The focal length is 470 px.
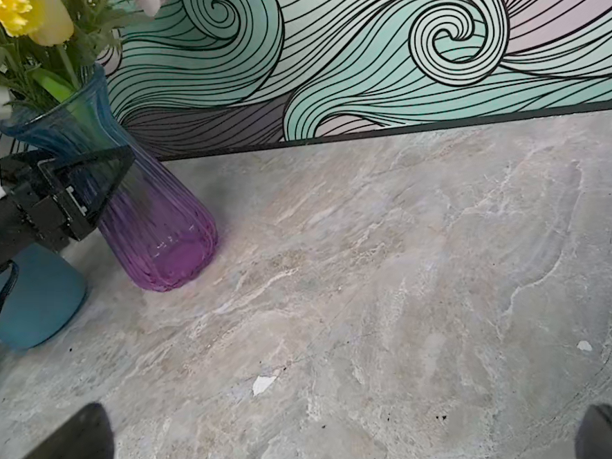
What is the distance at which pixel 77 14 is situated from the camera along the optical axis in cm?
38.3

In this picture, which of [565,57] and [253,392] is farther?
[565,57]

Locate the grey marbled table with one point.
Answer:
(525, 296)

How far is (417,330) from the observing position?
0.384 meters

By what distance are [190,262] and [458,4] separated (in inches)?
15.66

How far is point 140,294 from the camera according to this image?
0.569 meters

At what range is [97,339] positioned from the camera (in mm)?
543

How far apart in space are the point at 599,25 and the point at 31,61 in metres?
0.533

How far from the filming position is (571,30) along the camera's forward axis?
0.450 meters

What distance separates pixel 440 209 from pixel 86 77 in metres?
0.347

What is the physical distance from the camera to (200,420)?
41.6cm

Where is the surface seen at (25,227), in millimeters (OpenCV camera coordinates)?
(-229, -5, 404)

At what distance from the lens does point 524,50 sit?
0.483m

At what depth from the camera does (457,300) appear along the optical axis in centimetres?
38.7

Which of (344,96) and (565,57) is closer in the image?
(565,57)

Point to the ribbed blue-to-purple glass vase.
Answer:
(167, 238)

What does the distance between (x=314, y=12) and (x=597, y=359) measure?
1.467 ft

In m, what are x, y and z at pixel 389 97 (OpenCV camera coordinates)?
(0.112, -0.163, 0.589)

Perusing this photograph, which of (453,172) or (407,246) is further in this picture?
(453,172)
